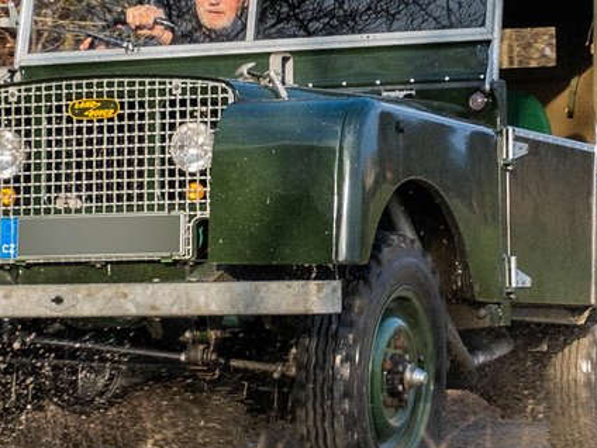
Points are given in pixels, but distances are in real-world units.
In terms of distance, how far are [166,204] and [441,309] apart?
1.11 meters

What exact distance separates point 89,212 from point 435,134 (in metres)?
1.27

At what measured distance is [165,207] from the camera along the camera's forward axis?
631cm

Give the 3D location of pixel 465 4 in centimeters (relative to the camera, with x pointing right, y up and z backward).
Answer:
(70, 92, -766)

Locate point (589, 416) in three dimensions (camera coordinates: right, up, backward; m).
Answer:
(1.33, -0.88, -8.42)

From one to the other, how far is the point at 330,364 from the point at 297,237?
43 cm

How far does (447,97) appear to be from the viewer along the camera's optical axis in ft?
24.6

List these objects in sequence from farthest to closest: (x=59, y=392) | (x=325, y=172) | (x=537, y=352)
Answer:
1. (x=537, y=352)
2. (x=59, y=392)
3. (x=325, y=172)

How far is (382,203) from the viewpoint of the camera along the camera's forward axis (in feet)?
19.9

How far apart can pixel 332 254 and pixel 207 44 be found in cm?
221

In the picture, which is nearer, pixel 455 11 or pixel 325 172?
pixel 325 172

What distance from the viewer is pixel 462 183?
22.5 ft

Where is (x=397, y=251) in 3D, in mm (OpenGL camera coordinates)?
(345, -95, -6373)

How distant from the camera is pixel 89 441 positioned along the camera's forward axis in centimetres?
768

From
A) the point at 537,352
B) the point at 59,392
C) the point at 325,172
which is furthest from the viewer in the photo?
the point at 537,352

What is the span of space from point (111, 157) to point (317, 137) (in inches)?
33.7

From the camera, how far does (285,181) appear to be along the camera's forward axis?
19.4 ft

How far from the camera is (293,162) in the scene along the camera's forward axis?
591cm

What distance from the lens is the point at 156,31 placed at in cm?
800

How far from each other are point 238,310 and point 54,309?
65 cm

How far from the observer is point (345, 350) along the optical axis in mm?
6011

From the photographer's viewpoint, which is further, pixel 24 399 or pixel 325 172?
pixel 24 399
